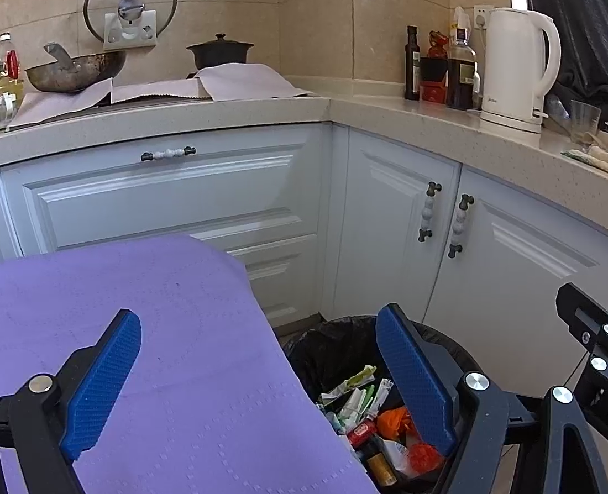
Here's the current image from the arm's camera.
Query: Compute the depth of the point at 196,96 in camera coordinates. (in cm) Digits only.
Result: 67.9
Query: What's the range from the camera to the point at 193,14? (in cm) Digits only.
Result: 96.5
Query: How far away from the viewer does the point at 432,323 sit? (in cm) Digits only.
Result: 67.3
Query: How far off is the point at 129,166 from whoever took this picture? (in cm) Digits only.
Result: 63.3
